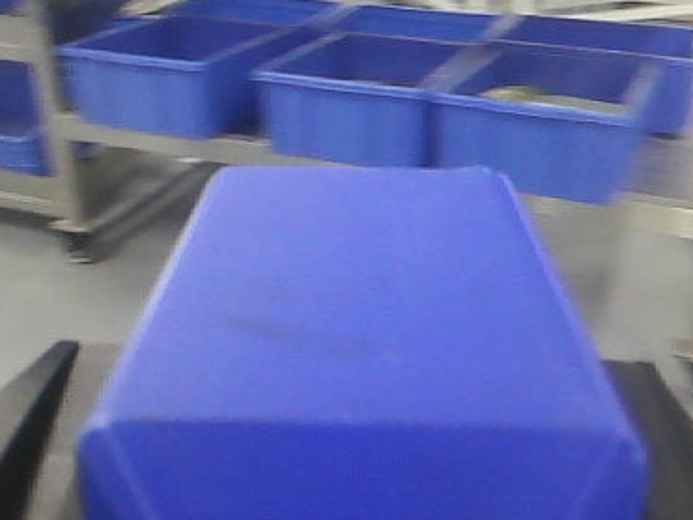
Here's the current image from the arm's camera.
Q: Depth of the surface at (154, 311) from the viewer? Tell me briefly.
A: Roughly 3.6 inches from the viewpoint.
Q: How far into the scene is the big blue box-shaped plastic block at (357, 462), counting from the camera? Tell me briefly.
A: The big blue box-shaped plastic block at (357, 462) sits about 2.9 inches away.
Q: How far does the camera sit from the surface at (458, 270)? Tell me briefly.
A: That's 3.9 inches.
